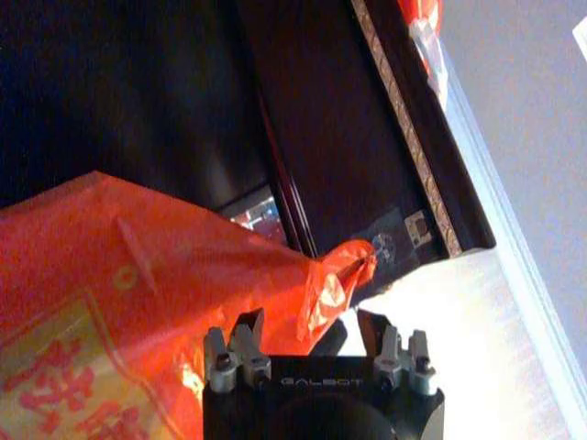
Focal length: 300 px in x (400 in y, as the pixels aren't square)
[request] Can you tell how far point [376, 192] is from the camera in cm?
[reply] 33.3 cm
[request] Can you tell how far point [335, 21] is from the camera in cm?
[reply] 36.1 cm
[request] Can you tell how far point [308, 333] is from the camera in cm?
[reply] 25.8 cm
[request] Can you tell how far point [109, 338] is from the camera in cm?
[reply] 21.3 cm
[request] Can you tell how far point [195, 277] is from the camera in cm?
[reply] 25.1 cm
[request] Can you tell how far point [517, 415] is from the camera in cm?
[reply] 238.7 cm
